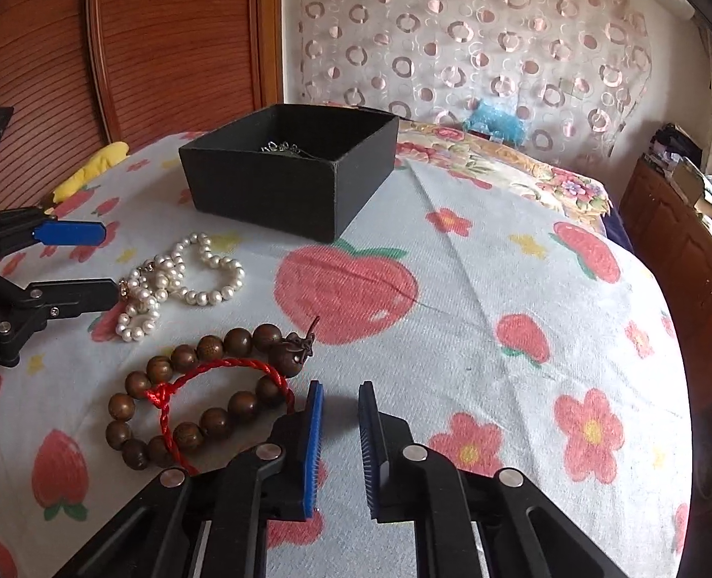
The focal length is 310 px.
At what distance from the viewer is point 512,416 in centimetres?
12.3

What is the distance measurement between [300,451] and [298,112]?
11.30 inches

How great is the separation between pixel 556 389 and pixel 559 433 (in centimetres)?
2.5

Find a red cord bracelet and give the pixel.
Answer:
(220,380)

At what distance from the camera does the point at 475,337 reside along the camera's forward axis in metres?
0.153

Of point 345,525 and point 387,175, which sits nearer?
point 345,525

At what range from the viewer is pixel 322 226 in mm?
189

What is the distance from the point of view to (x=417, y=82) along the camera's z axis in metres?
1.661

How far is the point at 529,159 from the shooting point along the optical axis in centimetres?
109.0

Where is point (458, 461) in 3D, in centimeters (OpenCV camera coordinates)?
(4.3, 7.0, 10.9)

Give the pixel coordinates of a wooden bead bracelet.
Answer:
(190,395)

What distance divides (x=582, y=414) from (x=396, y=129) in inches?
9.45

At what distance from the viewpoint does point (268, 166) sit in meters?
0.172

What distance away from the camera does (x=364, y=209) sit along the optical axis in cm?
22.8

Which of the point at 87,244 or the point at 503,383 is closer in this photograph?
the point at 503,383

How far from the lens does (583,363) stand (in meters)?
0.143

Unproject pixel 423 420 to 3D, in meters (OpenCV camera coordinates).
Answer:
(0.029, 0.055, 0.122)

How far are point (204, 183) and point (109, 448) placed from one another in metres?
0.183

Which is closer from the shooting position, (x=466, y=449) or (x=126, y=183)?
(x=466, y=449)
